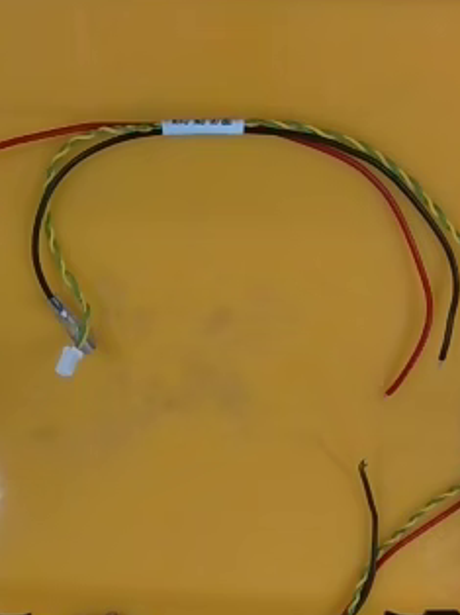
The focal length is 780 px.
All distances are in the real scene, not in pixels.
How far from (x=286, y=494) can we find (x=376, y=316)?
0.074 metres

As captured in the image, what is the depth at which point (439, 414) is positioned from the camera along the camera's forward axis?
0.263m

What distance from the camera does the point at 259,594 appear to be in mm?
296

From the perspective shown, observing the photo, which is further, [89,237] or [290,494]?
[290,494]

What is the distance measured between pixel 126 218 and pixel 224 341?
5.2 centimetres

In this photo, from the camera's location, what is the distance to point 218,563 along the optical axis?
0.952ft

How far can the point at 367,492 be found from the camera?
0.902ft

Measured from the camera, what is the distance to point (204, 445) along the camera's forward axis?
0.269m

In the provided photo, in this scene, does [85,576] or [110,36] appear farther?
[85,576]

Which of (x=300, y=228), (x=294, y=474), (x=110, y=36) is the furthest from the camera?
(x=294, y=474)

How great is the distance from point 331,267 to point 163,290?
53 mm

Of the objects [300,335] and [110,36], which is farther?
[300,335]

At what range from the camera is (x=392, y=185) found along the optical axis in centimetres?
23.0

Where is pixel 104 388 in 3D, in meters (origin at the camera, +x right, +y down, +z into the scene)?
(-0.042, 0.027, 0.260)

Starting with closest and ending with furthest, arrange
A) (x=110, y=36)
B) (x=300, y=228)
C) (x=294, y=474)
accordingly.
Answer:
1. (x=110, y=36)
2. (x=300, y=228)
3. (x=294, y=474)

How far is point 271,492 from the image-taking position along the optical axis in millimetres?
277

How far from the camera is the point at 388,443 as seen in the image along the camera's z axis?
268 millimetres

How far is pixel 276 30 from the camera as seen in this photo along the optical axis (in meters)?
0.211

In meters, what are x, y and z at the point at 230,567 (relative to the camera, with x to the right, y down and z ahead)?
(0.000, 0.095, 0.291)

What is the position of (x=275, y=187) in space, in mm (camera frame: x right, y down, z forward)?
(13, -36, 231)

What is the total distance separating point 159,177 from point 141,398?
0.077m

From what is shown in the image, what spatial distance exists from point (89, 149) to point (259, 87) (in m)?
0.053

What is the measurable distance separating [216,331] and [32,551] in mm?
114
